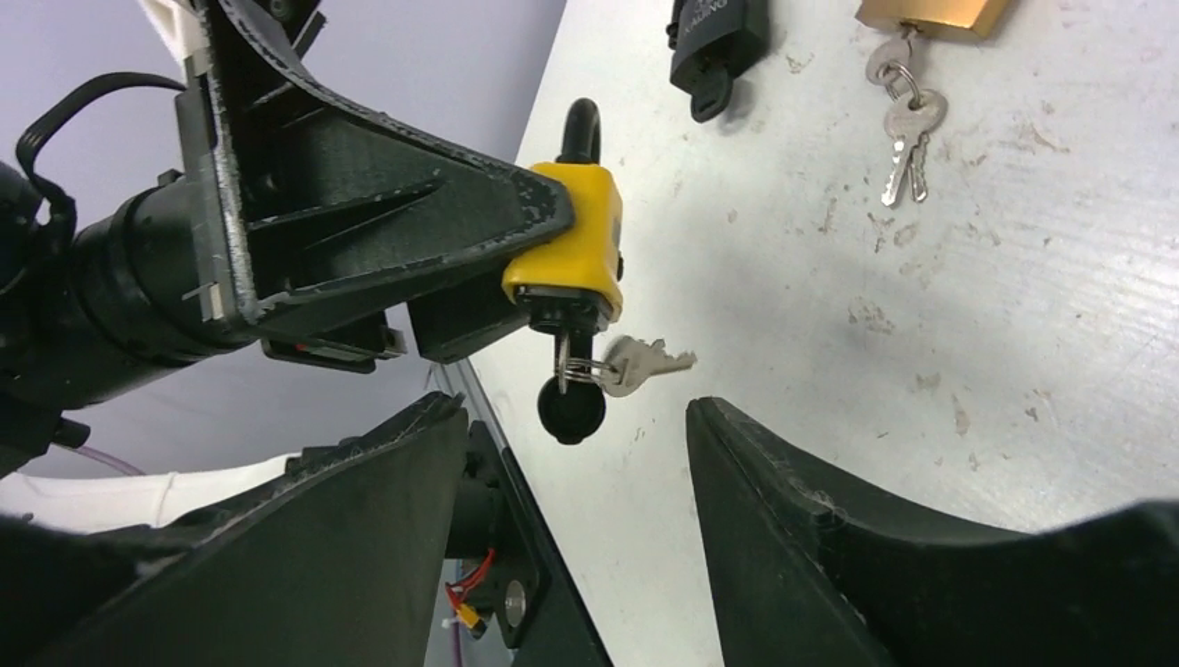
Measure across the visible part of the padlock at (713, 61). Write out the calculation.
Physical size ≈ 4.5 cm
Edges: (672, 61), (757, 61)
Size in pixels = 757 - 672 = 85 px
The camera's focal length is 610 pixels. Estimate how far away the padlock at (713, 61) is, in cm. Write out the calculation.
Distance from the camera = focal length · physical size / size in pixels = 610 · 4.5 / 85 = 32.3 cm
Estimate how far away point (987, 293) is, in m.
0.19
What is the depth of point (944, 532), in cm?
6.2
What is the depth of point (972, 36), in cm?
20.7
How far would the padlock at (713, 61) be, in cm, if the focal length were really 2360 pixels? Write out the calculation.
Distance from the camera = focal length · physical size / size in pixels = 2360 · 4.5 / 85 = 124.9 cm
